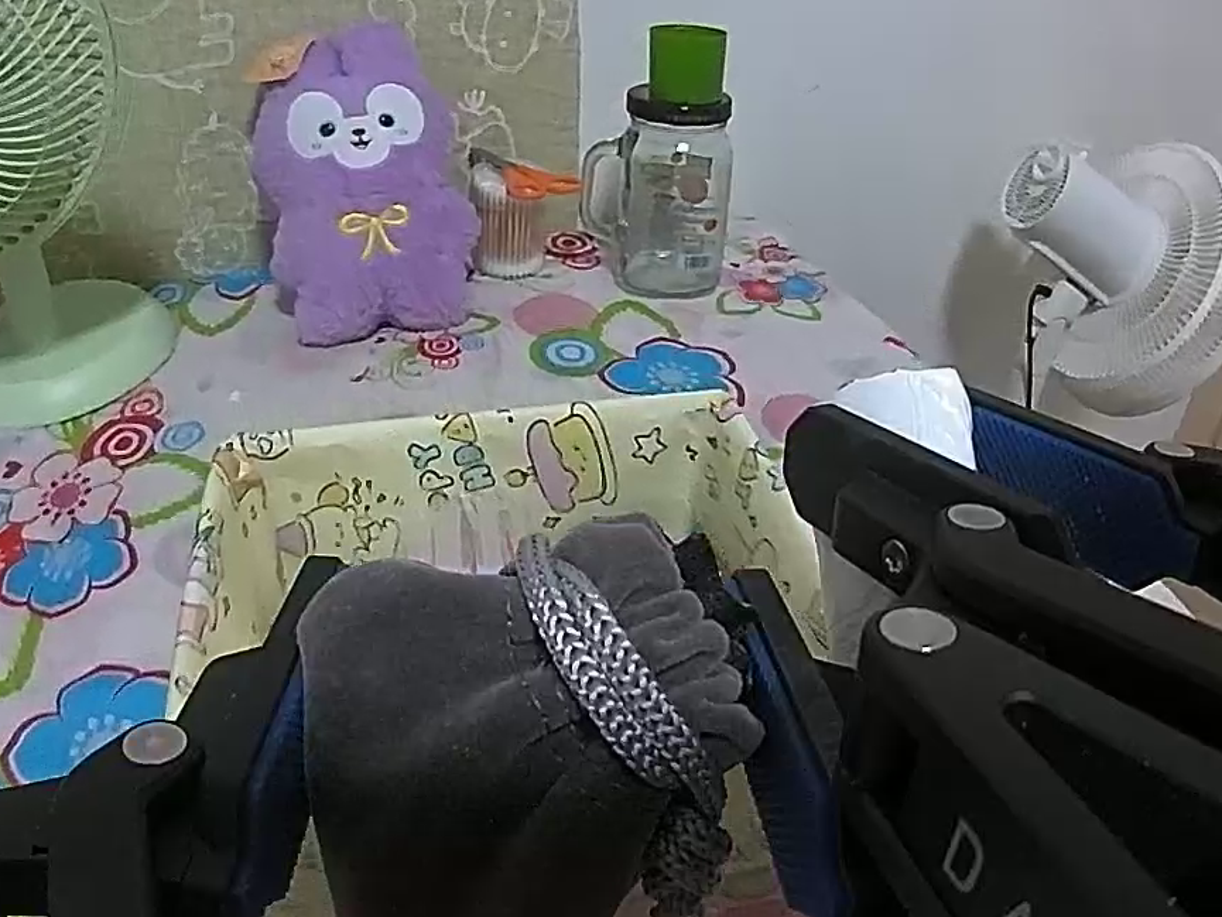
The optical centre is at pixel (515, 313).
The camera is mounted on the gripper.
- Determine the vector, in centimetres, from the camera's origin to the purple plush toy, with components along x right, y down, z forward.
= (-10.2, -10.3, 53.1)
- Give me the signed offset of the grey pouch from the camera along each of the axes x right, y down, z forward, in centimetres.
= (-0.5, 4.3, 7.7)
